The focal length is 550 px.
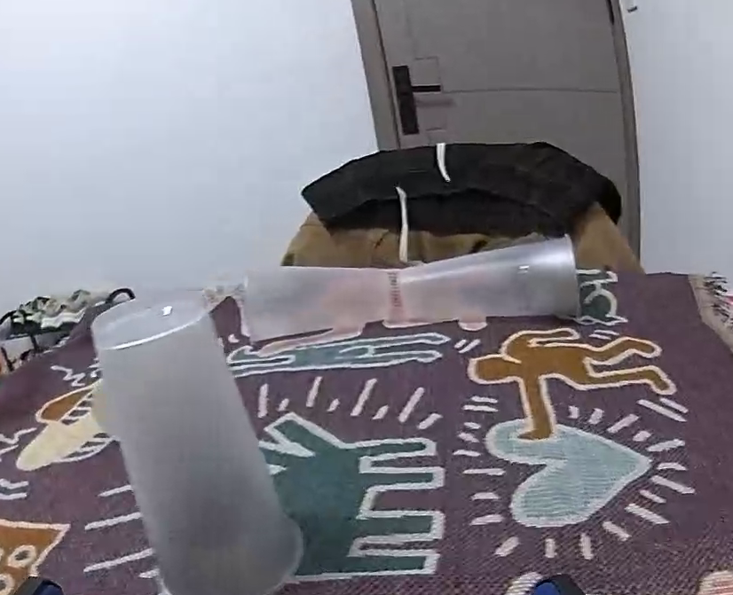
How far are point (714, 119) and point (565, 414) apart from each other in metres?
1.182

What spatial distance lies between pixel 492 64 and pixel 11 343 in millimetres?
2163

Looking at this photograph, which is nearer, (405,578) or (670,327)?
(405,578)

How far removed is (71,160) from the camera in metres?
1.918

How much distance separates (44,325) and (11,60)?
3.799 ft

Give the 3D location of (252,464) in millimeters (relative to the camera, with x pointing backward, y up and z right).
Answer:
(-249, -79, -54)

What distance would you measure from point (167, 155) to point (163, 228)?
0.287 m

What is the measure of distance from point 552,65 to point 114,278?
1.836m

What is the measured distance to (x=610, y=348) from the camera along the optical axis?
475 mm

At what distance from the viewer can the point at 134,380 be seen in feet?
0.696

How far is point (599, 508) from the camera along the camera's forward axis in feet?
0.918

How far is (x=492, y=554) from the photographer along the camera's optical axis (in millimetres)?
256

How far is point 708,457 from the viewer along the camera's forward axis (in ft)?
1.004

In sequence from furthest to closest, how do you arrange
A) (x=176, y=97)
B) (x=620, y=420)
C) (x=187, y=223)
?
(x=187, y=223) → (x=176, y=97) → (x=620, y=420)

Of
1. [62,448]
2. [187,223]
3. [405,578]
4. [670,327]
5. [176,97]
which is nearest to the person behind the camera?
[405,578]

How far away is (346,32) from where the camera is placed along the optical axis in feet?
5.617

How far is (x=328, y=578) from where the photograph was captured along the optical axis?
0.828ft

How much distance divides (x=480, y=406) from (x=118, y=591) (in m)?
0.287

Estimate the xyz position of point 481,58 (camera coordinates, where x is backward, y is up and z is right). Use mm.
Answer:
(-1696, 816, 397)

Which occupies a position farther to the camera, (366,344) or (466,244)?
(466,244)

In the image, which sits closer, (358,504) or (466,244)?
(358,504)

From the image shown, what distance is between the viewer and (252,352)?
22.19 inches

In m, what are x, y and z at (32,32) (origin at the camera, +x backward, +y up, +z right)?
(-1.735, 1.172, -1.261)
